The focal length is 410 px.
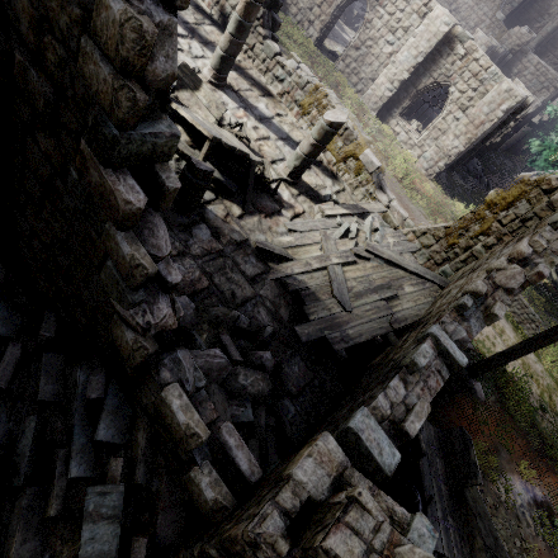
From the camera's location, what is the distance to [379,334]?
8.65 metres

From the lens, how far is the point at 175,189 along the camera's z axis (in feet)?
13.5

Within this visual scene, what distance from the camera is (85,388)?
480cm

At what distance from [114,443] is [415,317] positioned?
6.89 metres

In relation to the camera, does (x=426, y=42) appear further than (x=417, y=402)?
Yes

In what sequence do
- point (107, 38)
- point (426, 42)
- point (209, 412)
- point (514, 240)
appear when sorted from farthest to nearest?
point (426, 42)
point (514, 240)
point (209, 412)
point (107, 38)

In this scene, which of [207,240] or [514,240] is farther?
[514,240]

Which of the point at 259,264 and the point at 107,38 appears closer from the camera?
the point at 107,38

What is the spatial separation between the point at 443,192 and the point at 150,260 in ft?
72.8

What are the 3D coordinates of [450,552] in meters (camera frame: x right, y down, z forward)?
(3.33, 5.29, 7.70)

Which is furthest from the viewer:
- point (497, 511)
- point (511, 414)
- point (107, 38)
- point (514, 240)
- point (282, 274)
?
point (511, 414)

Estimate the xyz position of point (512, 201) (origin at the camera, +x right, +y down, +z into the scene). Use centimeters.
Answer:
(603, -201, 1016)

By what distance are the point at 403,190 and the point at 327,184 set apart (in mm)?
8768

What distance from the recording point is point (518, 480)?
1178 cm

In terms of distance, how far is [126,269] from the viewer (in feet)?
13.1

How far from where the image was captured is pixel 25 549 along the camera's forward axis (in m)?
3.97

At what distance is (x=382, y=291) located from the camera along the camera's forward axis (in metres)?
9.40

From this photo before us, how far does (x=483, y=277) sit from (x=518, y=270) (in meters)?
0.65

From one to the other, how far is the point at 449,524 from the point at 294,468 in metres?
6.23

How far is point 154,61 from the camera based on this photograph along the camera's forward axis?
10.6ft

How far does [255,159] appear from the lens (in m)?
9.37

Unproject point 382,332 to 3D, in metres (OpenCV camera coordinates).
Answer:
(2.25, 1.17, 8.70)

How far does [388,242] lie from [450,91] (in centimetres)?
1474
